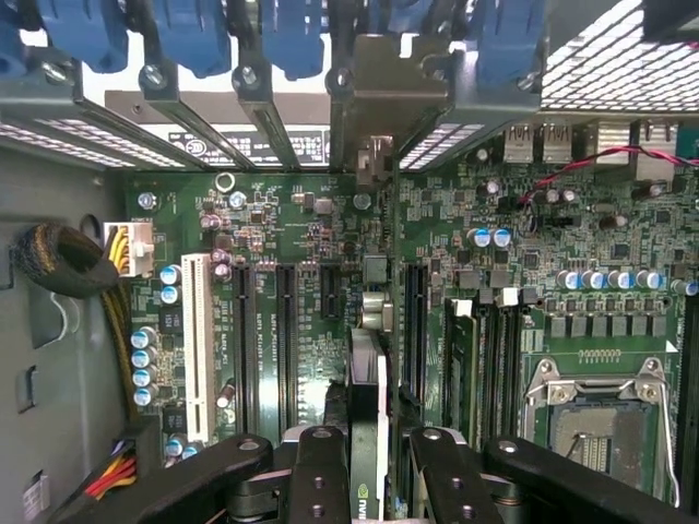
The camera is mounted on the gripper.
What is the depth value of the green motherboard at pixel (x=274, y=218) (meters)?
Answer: I'd estimate 0.203 m.
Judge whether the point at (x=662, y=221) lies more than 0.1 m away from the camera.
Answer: Yes.
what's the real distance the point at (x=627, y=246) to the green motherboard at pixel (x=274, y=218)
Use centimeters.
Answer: They're about 17.4 cm apart.
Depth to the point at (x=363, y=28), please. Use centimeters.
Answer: It's roughly 8.9 cm from the lens.
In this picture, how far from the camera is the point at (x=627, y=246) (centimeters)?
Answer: Depth: 21.2 cm.
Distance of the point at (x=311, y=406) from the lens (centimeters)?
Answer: Maybe 21.0 cm.
